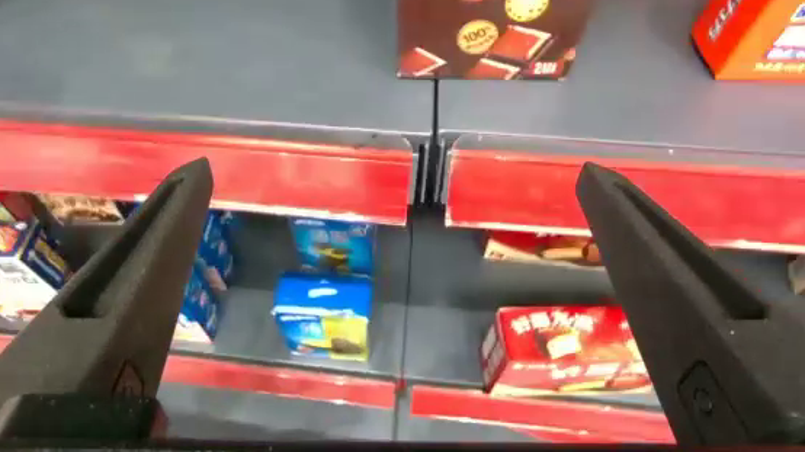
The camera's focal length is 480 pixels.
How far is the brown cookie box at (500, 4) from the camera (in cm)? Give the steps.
Actual size ≈ 8.8 cm
Edges: (398, 4), (593, 4)
Size in pixels = 593 - 398 = 195 px
Depth = focal length × actual size / size in pixels = 480 × 8.8 / 195 = 21.7 cm
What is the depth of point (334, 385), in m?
0.568
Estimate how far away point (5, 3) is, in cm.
32.3
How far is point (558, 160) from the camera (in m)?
0.221
